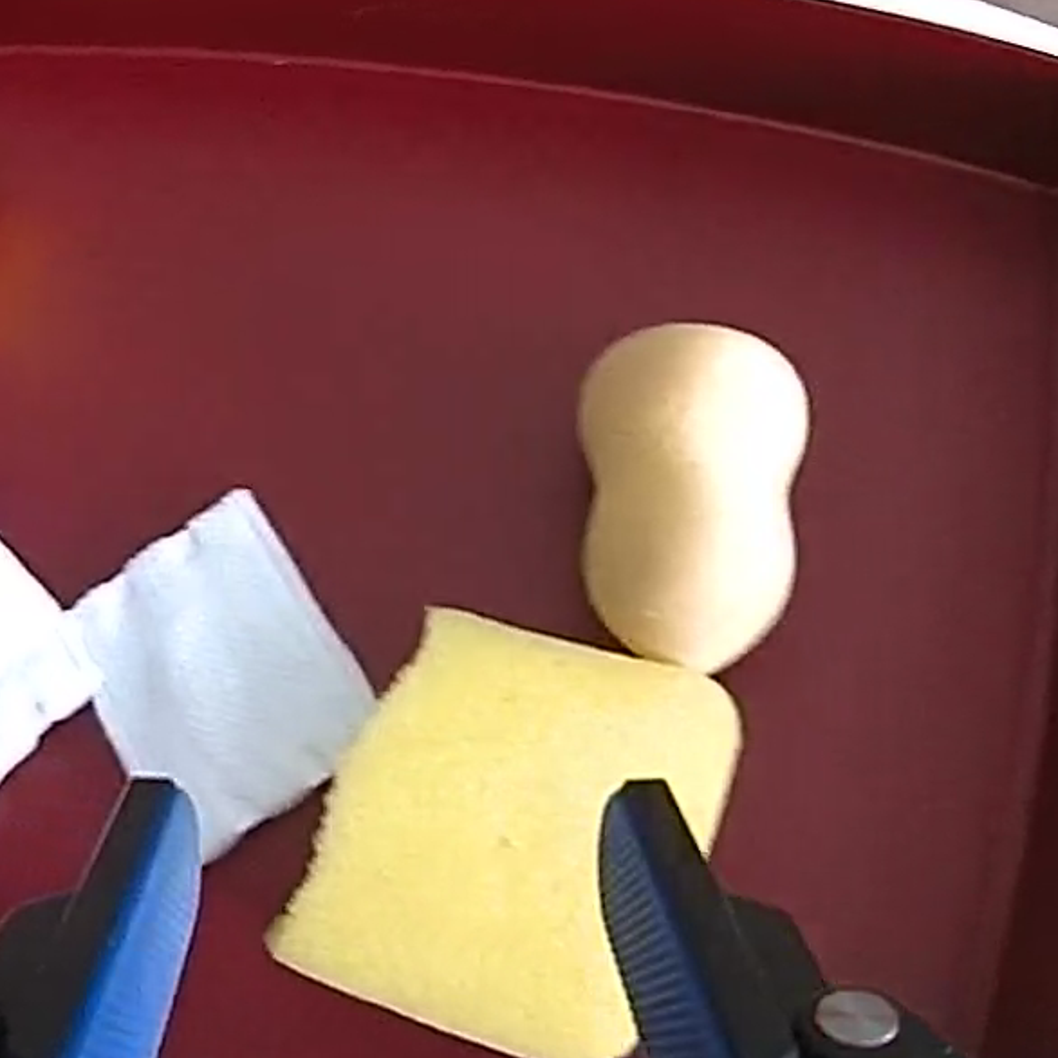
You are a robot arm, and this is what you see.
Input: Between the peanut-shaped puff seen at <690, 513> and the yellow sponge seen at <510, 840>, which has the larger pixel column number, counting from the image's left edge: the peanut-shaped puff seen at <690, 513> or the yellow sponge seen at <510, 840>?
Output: the peanut-shaped puff
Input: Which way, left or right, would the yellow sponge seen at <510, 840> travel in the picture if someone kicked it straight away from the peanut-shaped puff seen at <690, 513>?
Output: left
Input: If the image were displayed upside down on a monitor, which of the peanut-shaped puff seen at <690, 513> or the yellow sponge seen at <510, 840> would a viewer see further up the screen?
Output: the yellow sponge
